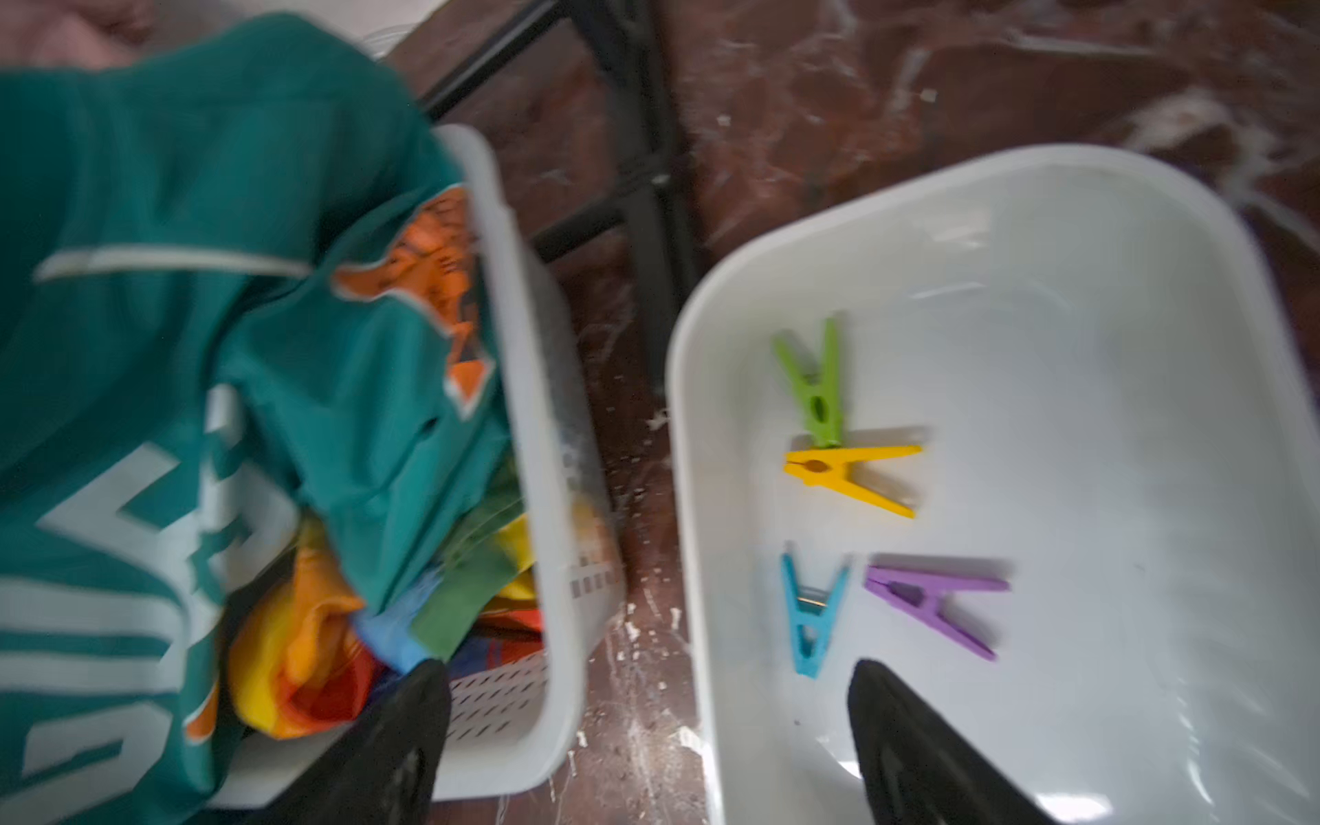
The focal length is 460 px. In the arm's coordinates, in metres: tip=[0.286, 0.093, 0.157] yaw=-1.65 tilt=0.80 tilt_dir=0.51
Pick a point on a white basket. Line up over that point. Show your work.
White basket: pixel (515, 717)
Where the gripper would land: (796, 584)
Offset right in the picture ≈ -0.093 m
Offset up in the picture ≈ -0.045 m
Picture right, in the arm's axes = (cos(yaw), sin(yaw)) = (cos(-1.65), sin(-1.65)) = (-0.079, -0.997)
Picture up, in the arm's axes = (-sin(yaw), cos(yaw)) = (0.997, -0.079)
Move = offset right × picture right + offset up × picture up = -0.093 × (-0.079, -0.997) + (-0.045) × (0.997, -0.079) = (-0.038, 0.096) m
Goal = tip + move = (0.286, 0.093) + (-0.038, 0.096) = (0.248, 0.189) m
Distance to move = √((-0.038)² + 0.096²) = 0.103 m
Already lined up (within 0.02 m)? 0.103 ≥ 0.02, so no
